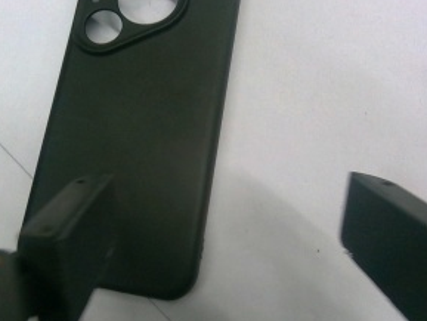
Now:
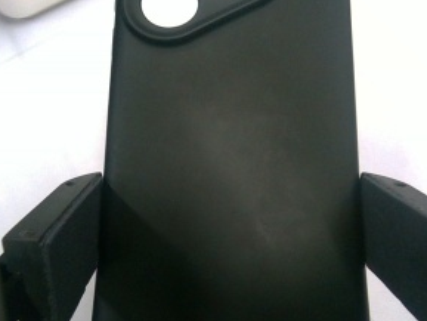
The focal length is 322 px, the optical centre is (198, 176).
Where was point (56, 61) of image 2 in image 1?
out of view
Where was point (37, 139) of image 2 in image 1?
out of view
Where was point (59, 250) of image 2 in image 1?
on the gripper
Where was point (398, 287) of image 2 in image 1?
on the gripper
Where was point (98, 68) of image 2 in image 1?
out of view
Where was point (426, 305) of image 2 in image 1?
on the gripper
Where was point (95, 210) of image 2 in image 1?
on the gripper
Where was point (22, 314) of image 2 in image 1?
on the gripper
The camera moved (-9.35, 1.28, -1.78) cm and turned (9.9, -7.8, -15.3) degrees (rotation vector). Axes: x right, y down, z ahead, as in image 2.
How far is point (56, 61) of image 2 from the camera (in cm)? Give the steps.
Same point in image 1: out of view, so can't triangulate
Depth by eye ≈ 22.0 cm
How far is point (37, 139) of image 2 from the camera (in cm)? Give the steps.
Same point in image 1: out of view, so can't triangulate
Depth by eye ≈ 19.9 cm
